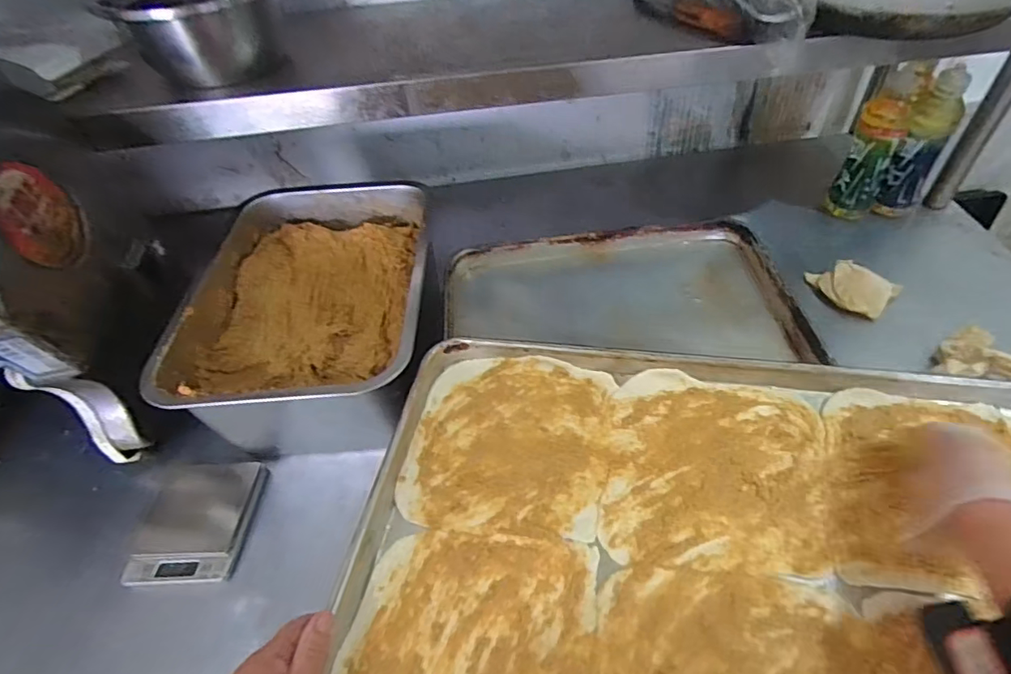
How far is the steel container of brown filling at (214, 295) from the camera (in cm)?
65.9
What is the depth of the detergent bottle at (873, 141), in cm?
82.8
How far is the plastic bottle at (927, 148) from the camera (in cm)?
81.5
